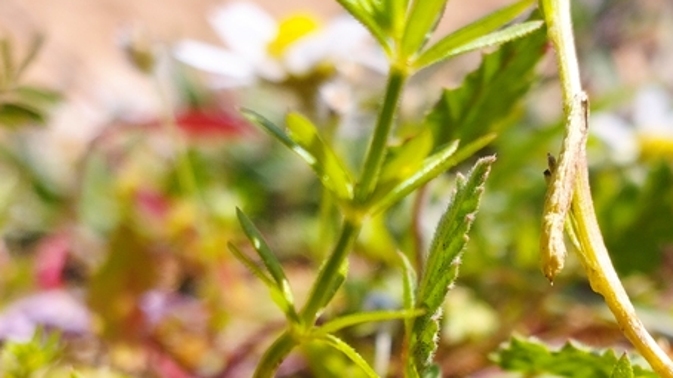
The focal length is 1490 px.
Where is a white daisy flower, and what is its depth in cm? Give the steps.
Location: (279, 46)
Edge pixels: (172, 46), (381, 51)
Apparent size = √((381 − 172)² + (51 − 46)²) = 209 px
Real size ≈ 2.9 cm
Depth = focal length × real size ÷ apparent size = 1490 × 2.9 ÷ 209 = 20.7 cm
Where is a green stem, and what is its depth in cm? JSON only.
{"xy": [291, 332], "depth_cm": 10.4}
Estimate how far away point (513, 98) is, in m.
0.141
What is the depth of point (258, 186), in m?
0.273
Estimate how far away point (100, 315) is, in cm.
19.5
